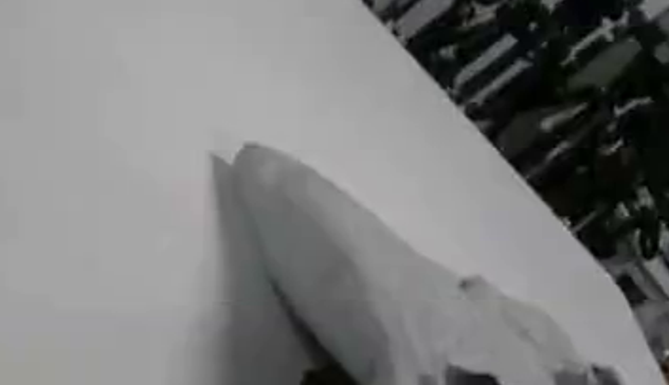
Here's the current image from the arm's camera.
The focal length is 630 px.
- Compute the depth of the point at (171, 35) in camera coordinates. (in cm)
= 27.7
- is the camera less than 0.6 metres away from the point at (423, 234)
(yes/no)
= yes
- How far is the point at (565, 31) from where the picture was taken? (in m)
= 1.228
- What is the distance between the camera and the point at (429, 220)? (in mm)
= 398
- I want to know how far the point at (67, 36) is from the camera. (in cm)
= 22.1
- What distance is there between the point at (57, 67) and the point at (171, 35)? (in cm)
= 7.6
